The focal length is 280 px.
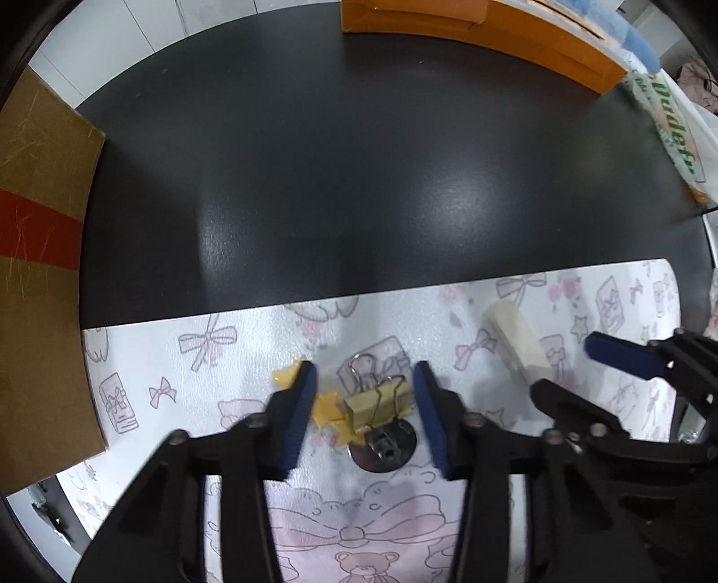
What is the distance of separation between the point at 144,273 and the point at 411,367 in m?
0.177

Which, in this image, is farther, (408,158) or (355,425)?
(408,158)

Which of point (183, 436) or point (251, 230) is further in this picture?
point (251, 230)

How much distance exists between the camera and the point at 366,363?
141mm

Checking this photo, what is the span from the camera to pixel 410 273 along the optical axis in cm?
14.6

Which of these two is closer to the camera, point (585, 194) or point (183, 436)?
point (183, 436)

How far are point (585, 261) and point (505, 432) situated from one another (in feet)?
0.530

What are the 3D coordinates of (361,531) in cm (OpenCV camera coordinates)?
(-0.2, 15.2, 13.2)

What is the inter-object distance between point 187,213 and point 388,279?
0.132 meters

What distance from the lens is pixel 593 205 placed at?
15.9cm

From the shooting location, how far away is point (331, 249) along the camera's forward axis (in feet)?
0.476

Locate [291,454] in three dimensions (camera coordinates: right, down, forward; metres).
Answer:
(-0.022, 0.048, 0.073)

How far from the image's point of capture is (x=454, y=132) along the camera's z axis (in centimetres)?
15.6

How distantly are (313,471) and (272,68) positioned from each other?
0.946 feet

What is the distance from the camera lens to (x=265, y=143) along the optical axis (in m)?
0.149

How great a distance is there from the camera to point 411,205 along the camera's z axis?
0.149 m

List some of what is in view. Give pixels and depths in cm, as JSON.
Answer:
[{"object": "shiny metal disc", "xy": [384, 449], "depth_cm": 13.0}, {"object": "gold metal binder clip", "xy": [379, 404], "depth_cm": 12.7}, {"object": "matt black table", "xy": [359, 180], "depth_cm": 14.9}]

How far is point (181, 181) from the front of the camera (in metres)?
0.144
